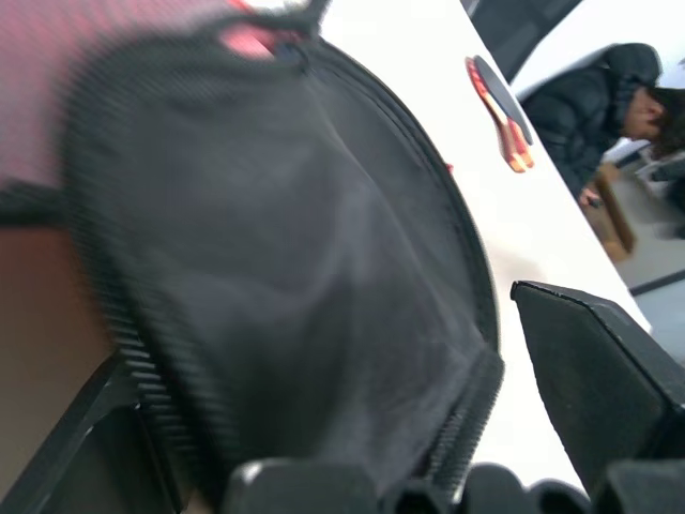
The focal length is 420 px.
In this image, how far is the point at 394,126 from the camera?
0.26 m

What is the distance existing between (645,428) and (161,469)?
0.08 metres

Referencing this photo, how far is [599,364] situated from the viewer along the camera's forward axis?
7.2 centimetres

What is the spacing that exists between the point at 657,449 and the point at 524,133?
59.8 centimetres

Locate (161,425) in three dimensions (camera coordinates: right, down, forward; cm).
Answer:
(-3.1, 2.8, 7.2)

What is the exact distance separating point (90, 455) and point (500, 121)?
571 mm

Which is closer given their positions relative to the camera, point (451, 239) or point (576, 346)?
point (576, 346)

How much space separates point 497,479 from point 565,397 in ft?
0.12

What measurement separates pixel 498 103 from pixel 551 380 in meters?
0.54

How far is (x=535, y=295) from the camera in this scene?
3.84 inches

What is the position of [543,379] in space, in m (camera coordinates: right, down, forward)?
(0.043, 0.025, 0.090)

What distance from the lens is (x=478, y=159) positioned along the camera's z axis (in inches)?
17.53

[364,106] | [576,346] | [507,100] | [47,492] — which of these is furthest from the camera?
[507,100]

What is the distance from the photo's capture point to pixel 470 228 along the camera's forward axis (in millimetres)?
268

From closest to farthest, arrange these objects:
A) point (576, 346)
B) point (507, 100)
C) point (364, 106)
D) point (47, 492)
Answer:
1. point (47, 492)
2. point (576, 346)
3. point (364, 106)
4. point (507, 100)

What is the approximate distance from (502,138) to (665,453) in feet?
1.73

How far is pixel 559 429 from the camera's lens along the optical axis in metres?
0.08

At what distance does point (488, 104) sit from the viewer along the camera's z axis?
542mm

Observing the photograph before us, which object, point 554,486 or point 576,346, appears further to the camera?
point 576,346

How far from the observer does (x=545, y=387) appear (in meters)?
0.09

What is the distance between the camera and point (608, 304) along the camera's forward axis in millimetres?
80

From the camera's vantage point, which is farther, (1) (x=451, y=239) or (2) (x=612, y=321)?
(1) (x=451, y=239)

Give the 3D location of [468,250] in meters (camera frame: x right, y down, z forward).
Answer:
(0.078, -0.007, 0.262)
